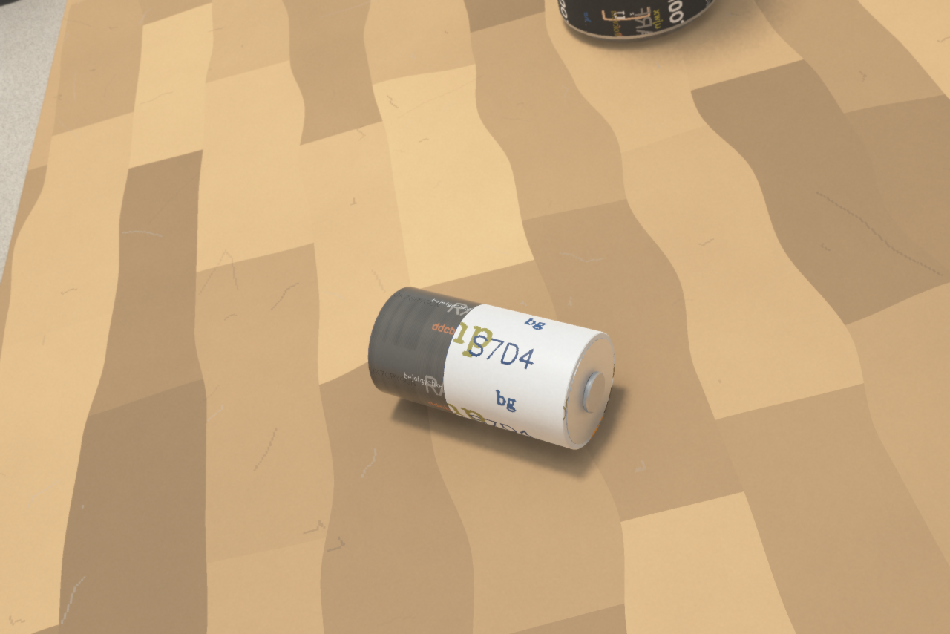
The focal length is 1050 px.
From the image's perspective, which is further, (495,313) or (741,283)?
(741,283)

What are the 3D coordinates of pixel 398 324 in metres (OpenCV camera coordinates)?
(-0.017, 0.002, 0.235)

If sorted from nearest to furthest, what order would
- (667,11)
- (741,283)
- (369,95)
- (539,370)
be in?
(539,370) < (741,283) < (667,11) < (369,95)

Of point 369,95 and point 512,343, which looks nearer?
point 512,343

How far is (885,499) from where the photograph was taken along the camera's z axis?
0.207m

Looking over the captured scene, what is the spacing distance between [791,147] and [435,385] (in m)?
0.124

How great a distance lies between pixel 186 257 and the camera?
310 millimetres

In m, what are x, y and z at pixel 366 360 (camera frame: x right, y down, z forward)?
(-0.027, 0.011, 0.265)

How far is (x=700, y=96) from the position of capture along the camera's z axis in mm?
306

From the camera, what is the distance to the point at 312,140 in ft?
1.102

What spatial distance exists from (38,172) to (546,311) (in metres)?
0.200

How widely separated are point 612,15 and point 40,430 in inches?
8.03

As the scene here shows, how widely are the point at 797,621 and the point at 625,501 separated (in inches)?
1.66

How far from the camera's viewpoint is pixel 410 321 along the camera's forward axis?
23.4 centimetres

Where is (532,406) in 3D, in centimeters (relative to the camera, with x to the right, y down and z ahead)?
(1.2, 1.9, 21.9)

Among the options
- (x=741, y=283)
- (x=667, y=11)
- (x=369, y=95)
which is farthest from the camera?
(x=369, y=95)

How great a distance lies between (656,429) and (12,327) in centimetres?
19.1

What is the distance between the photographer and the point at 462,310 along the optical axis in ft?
0.764

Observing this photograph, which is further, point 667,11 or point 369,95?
point 369,95

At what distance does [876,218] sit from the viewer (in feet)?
0.848

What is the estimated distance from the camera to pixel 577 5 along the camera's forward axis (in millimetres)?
328

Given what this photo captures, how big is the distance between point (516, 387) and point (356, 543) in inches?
1.95

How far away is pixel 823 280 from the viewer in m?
0.249
